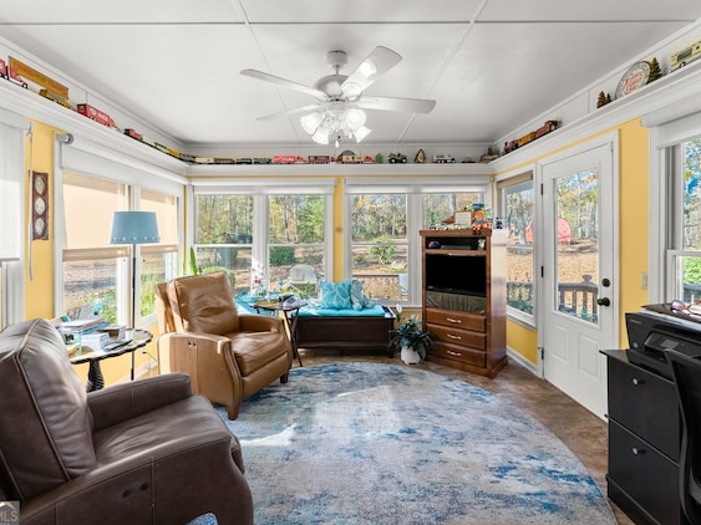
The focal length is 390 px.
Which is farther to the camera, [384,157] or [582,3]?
[384,157]

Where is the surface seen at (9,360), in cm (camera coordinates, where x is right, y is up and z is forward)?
(-99, -28, 110)

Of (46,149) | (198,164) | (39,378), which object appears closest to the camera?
(39,378)

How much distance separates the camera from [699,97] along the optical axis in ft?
6.73

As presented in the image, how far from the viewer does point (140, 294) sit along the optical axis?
357 centimetres

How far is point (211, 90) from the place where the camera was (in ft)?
9.65

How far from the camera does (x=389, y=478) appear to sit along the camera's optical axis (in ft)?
6.81

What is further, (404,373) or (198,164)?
(198,164)

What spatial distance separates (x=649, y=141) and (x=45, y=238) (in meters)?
3.97

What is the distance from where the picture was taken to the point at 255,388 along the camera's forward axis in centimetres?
293

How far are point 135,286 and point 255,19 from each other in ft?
7.67

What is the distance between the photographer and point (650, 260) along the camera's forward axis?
8.19ft

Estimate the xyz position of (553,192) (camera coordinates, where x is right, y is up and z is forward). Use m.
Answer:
(1.80, 0.63, 3.51)

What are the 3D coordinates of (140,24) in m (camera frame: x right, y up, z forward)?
(-1.12, 1.27, 2.03)

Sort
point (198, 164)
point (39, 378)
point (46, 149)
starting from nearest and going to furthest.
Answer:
point (39, 378)
point (46, 149)
point (198, 164)

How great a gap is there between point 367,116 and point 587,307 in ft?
8.14

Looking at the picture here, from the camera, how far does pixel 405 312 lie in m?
4.79

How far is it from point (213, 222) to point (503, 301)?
3471 mm

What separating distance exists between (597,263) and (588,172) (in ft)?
2.34

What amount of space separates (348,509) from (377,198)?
141 inches

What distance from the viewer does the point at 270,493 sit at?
1942 millimetres

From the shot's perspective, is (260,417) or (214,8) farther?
(260,417)

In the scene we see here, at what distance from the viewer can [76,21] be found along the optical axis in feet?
6.54
